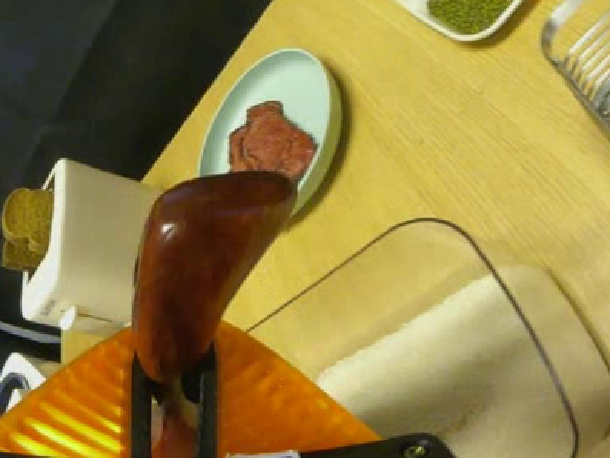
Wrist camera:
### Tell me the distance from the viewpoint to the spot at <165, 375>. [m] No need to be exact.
0.12m

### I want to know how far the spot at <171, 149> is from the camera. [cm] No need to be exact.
68cm

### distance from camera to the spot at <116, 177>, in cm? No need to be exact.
54cm

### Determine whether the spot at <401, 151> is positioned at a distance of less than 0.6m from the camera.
yep

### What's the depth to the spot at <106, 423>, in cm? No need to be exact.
9cm

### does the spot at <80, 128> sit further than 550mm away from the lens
yep

